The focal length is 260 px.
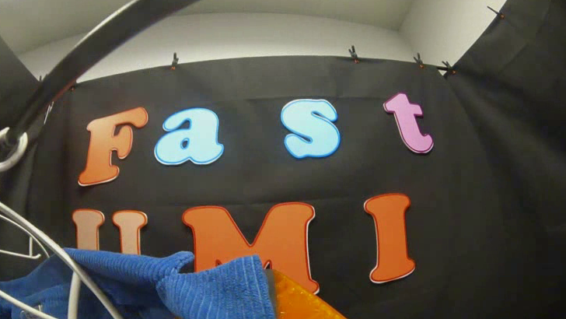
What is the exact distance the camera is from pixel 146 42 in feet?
5.275

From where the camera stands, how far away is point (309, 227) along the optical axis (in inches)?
26.30

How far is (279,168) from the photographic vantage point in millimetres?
756

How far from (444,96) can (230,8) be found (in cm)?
204.1

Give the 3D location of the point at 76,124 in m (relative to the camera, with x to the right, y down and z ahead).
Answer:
(-0.902, -0.182, 0.812)

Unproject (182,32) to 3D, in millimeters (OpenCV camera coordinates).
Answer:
(-830, -1261, 1765)

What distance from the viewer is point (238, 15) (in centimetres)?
204.7

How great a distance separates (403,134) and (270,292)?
2.967ft

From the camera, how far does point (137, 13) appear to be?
8.6cm

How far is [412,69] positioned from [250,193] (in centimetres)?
108.1

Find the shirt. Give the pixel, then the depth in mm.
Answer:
(219,302), 89 mm

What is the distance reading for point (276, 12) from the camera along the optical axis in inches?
81.05

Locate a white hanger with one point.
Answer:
(9, 227)

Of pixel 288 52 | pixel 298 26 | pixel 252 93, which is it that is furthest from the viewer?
pixel 298 26

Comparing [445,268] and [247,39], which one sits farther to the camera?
[247,39]

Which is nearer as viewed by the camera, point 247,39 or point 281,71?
point 281,71

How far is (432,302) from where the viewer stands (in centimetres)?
55.5

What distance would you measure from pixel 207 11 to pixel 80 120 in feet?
5.985

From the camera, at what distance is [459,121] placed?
3.062ft
